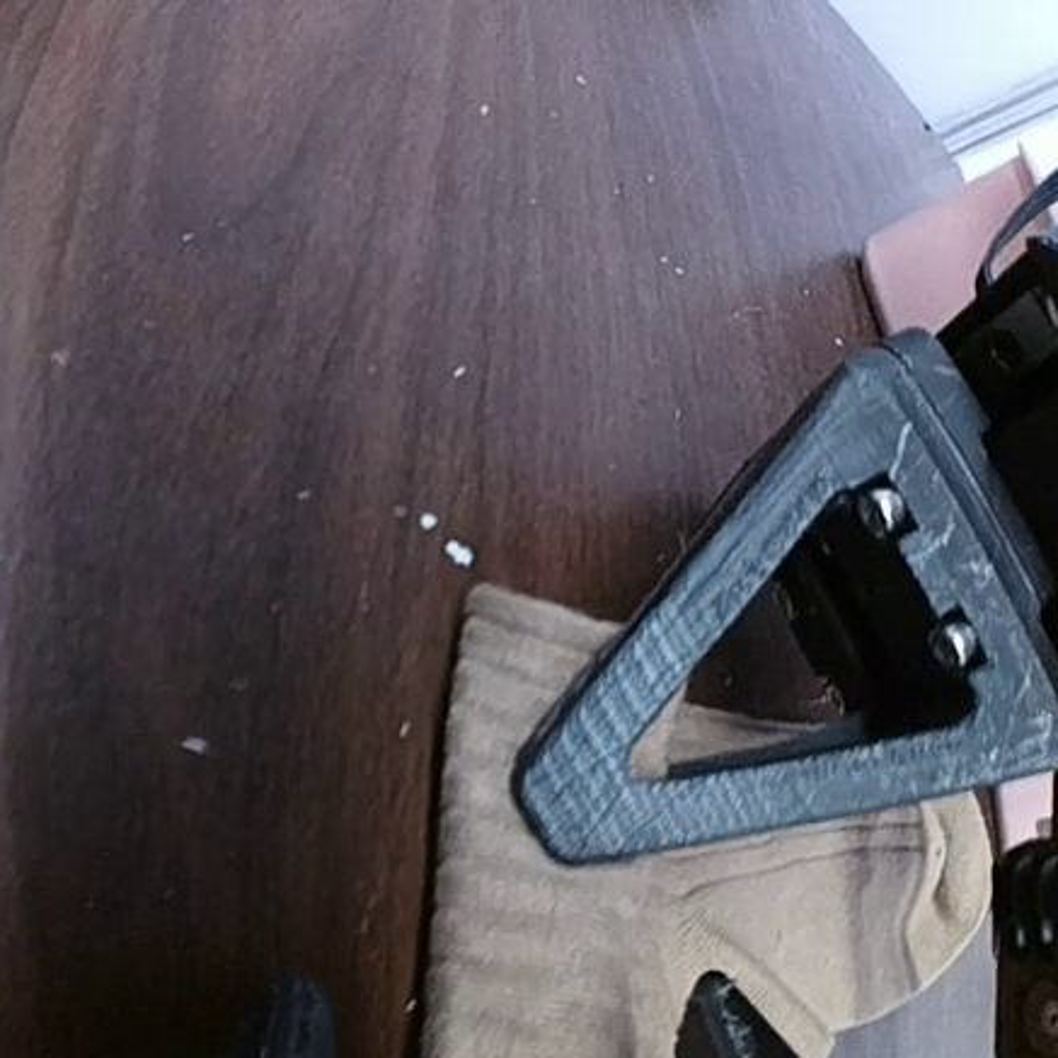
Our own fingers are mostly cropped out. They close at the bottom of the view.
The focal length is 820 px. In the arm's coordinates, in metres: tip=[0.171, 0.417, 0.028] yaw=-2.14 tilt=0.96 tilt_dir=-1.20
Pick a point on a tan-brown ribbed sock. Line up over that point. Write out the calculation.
Tan-brown ribbed sock: pixel (565, 969)
Spot straight below the gripper: (418, 993)
Gap right in the picture ≈ 0.027 m
Gap up in the picture ≈ 0.001 m
Picture right, in the arm's axes = (cos(yaw), sin(yaw)) = (cos(-2.14), sin(-2.14)) = (-0.539, -0.842)
Picture up, in the arm's axes = (-sin(yaw), cos(yaw)) = (0.842, -0.539)
Move = gap right * picture right + gap up * picture up = 0.027 * (-0.539, -0.842) + 0.001 * (0.842, -0.539) = (-0.014, -0.023) m
Goal = tip + move = (0.171, 0.417) + (-0.014, -0.023) = (0.157, 0.394) m
Length of the move = sqrt((-0.014)^2 + (-0.023)^2) = 0.027 m
Already lined up (within 0.02 m)? 0.027 >= 0.02, so no
